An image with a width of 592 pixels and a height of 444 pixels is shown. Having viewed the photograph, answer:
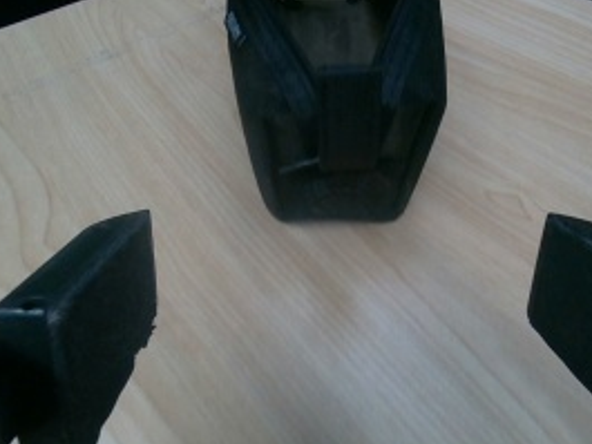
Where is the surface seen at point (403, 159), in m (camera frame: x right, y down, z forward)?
(0.039, -0.023, 0.177)

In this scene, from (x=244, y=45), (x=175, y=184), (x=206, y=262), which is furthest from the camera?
(x=175, y=184)

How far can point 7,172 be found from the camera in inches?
9.08

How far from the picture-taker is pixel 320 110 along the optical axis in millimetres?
153

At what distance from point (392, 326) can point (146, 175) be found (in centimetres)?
13.1

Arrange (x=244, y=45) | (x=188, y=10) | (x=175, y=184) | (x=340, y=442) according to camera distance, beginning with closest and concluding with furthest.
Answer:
(x=340, y=442) → (x=244, y=45) → (x=175, y=184) → (x=188, y=10)

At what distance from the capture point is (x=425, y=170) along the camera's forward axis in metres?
0.223

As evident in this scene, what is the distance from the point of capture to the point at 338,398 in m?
0.158

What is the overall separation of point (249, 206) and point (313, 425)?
96mm

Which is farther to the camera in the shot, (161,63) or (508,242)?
(161,63)

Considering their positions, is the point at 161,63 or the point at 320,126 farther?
the point at 161,63

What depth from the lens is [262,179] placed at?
186 mm

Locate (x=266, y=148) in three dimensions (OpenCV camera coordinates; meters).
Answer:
(-0.010, -0.026, 0.171)

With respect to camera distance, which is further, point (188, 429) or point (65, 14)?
point (65, 14)

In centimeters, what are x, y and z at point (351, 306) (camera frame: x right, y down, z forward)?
(2.1, 3.1, 17.9)

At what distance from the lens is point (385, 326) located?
173mm

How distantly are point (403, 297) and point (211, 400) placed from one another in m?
0.077

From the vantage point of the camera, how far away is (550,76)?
10.51 inches

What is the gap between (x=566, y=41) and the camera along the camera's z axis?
0.289 m

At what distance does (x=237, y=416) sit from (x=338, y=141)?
0.095m

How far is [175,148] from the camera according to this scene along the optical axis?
238 mm

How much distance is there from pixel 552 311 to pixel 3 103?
0.286 meters

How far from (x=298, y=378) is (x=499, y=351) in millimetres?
70
